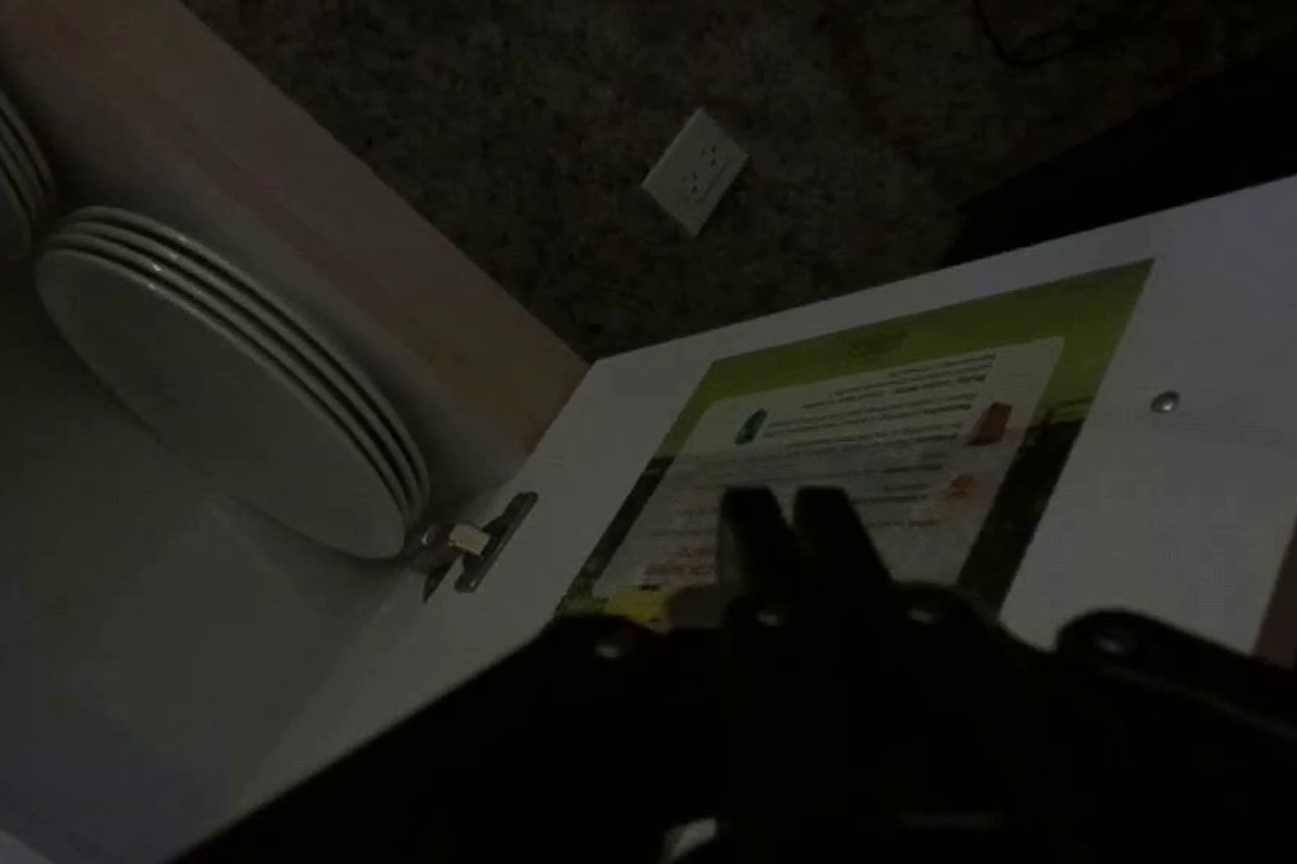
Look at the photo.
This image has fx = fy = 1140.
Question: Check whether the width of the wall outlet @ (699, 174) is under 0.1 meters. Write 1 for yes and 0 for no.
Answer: 1

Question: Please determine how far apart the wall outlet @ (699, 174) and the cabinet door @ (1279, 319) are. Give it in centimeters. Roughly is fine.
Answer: approximately 79 centimeters

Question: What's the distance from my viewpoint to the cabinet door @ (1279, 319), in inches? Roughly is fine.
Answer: approximately 12 inches

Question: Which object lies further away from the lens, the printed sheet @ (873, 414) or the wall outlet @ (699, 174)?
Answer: the wall outlet

